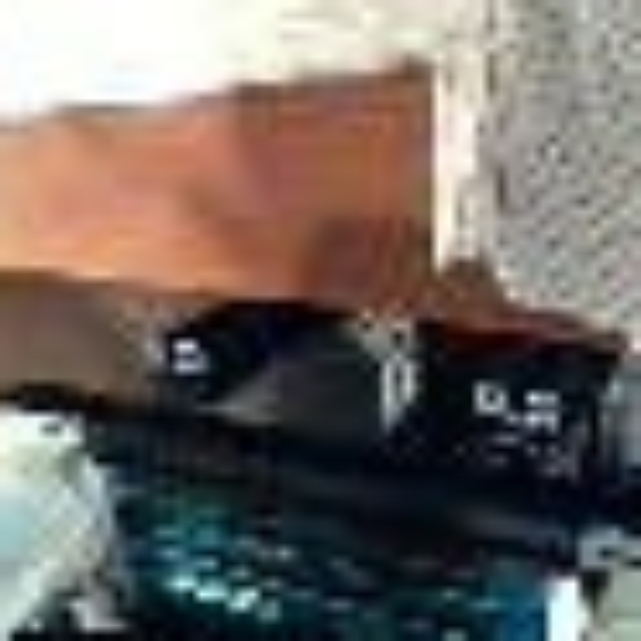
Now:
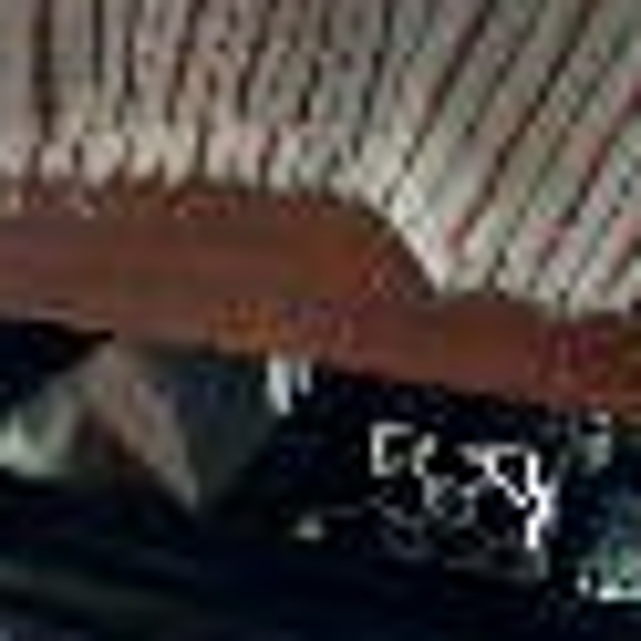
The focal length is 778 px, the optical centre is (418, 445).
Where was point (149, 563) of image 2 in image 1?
[345, 461]
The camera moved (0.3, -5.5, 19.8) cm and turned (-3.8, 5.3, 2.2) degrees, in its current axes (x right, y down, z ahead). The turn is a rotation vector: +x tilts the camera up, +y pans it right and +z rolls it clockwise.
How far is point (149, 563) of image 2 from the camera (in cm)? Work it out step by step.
Same point in image 1: (345, 461)
Lens distortion: too large to triangulate
Estimated depth: about 24.0 cm
